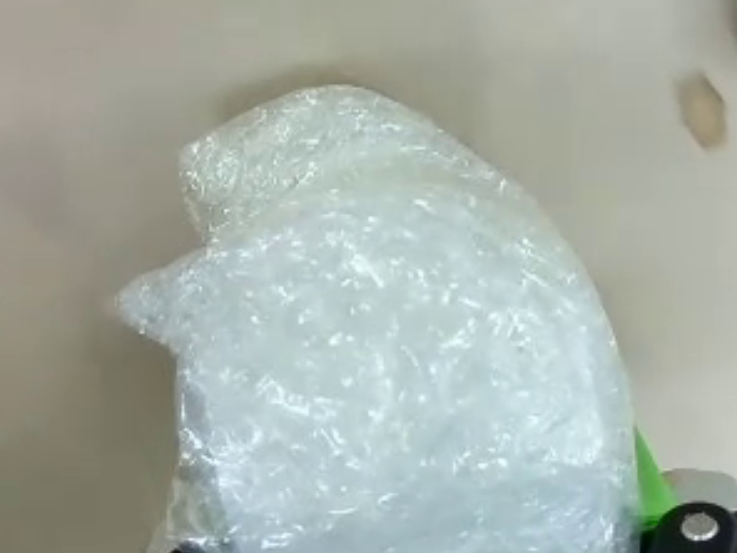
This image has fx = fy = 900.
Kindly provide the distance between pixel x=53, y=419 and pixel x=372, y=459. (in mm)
116
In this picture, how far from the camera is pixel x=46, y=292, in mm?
184
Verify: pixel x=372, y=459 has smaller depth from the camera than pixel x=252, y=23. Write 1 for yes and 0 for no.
1
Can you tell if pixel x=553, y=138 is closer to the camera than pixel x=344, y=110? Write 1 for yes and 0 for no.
0
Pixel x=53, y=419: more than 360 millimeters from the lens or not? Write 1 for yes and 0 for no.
0
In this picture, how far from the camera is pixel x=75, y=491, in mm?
203
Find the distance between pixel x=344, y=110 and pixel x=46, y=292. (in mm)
84
